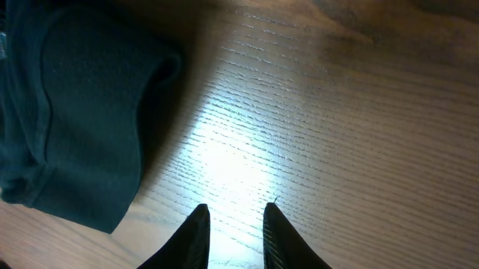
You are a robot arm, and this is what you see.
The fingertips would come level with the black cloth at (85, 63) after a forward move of 80 millimeters.
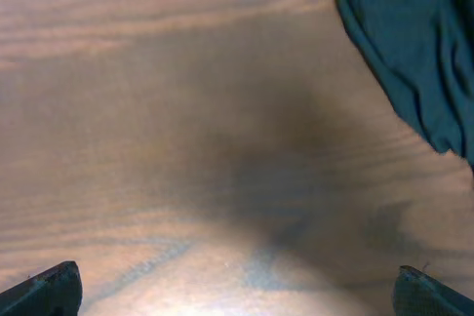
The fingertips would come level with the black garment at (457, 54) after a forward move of 171 millimeters.
